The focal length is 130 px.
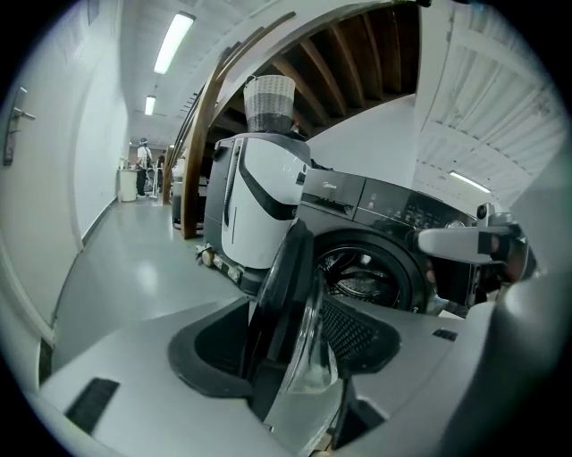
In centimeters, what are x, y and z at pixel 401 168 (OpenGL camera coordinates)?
(139.7, 74.4, -125.4)

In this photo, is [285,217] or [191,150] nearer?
[285,217]

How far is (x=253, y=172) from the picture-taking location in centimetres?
69.8

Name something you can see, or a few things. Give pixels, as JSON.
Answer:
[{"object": "door", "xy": [278, 304]}]

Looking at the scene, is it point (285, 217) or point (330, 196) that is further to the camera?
point (285, 217)

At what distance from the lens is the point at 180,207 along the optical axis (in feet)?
4.484

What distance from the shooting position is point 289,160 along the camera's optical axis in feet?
2.293

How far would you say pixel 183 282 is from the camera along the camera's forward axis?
0.829 meters

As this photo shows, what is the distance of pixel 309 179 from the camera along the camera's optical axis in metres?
0.454

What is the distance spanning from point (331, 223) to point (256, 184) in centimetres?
47.3

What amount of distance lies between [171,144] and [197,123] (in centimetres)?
319.2

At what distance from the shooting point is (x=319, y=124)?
1.537 meters

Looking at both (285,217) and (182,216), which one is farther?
(182,216)

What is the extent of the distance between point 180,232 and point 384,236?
1.953 m

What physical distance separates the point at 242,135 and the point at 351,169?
1379mm

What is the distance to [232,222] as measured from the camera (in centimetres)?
79.2

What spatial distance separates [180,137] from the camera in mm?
1486

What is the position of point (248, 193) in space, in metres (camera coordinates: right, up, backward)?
(-0.207, 0.202, -0.721)
